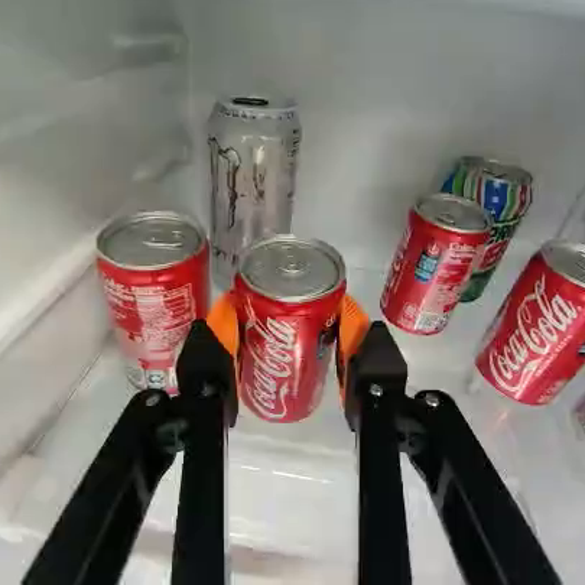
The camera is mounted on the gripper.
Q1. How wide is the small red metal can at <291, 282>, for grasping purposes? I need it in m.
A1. 0.038 m

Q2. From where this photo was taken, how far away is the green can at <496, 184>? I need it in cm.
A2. 25.7 cm

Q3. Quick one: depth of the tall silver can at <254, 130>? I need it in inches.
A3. 8.5 in

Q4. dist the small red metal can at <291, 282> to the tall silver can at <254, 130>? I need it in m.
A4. 0.126 m

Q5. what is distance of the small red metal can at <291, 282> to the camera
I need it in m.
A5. 0.128 m

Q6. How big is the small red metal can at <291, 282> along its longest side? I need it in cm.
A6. 8.2 cm

